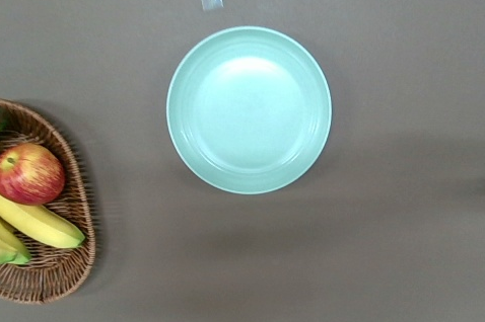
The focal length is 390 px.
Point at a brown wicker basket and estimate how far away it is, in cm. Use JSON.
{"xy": [54, 273], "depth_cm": 55.3}
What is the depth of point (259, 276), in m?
0.562
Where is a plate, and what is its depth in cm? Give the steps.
Pixel: (248, 101)
Endpoints: (249, 26), (249, 193)
Size in pixels = 193 - 26 = 167 px
Actual size ≈ 19.7 cm
Distance from the camera = focal length × actual size / size in pixels = 390 × 19.7 / 167 = 46.0 cm
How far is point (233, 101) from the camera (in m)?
0.485
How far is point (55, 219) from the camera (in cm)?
50.3
